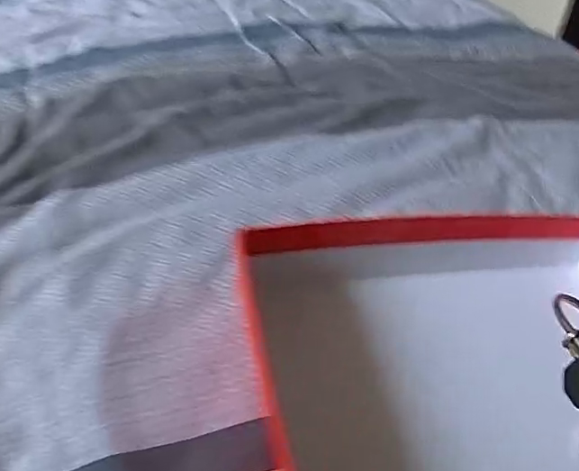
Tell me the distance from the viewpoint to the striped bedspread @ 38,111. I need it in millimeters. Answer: 409 mm
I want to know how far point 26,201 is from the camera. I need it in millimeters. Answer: 315 mm
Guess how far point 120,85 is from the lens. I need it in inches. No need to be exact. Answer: 17 in
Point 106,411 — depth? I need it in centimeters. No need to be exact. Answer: 21 cm
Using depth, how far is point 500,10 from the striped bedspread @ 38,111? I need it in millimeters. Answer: 685 mm
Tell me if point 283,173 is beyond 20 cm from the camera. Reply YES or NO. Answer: YES
